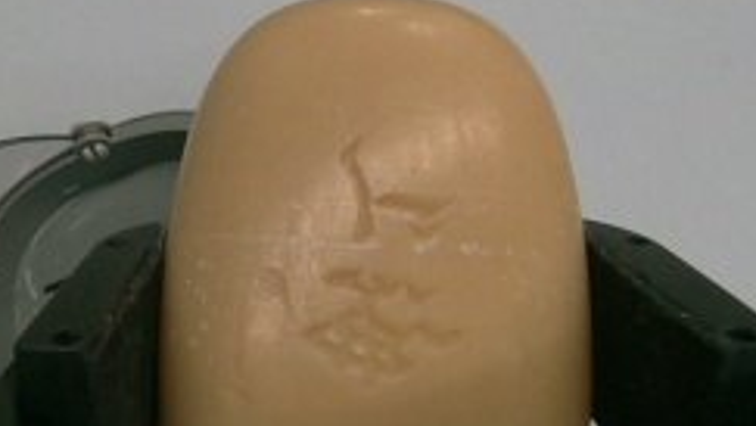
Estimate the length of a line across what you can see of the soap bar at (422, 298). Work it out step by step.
Actual size ≈ 5.3 cm
Endpoints: (166, 298), (586, 298)
Size in pixels = 586 − 166 = 420 px
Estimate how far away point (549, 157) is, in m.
0.089
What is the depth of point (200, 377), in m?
0.080
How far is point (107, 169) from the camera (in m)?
0.174
